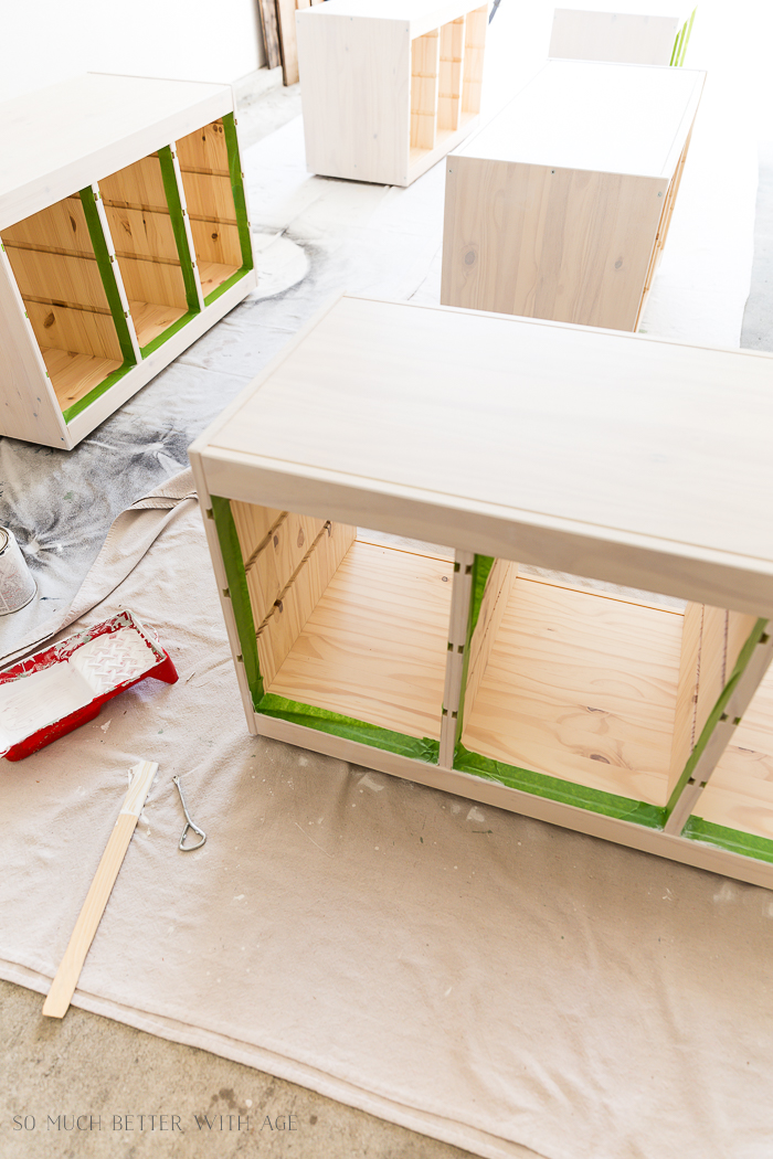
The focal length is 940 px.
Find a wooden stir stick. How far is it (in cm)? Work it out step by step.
Position in the image: (98, 893)
Opposite edges: (52, 1016), (149, 761)
Size in the image = sqrt((149 - 52)^2 + (1016 - 761)^2) = 273 px
True size ≈ 36.7 cm
Depth = focal length * true size / size in the image = 940 * 36.7 / 273 = 126.4 cm
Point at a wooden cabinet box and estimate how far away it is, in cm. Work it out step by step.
Position in the image: (570, 194)
Opposite edges: (483, 308), (663, 70)
Size in the image = sqrt((663 - 483)^2 + (308 - 70)^2) = 298 px
True size ≈ 58.8 cm
Depth = focal length * true size / size in the image = 940 * 58.8 / 298 = 185.5 cm
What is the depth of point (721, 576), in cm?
97.7
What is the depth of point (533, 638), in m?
1.46
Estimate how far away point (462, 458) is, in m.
1.08
